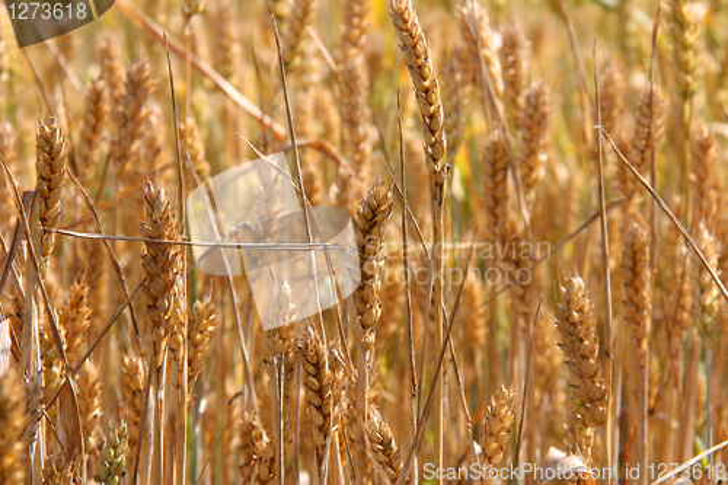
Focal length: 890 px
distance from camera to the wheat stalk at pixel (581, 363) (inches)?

15.9 inches

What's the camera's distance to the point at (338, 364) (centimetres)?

38.1 centimetres

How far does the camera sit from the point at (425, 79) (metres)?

0.352 metres

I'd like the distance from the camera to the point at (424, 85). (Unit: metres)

0.351 metres

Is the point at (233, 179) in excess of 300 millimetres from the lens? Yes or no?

yes

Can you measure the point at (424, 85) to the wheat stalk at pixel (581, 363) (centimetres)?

14.9 centimetres

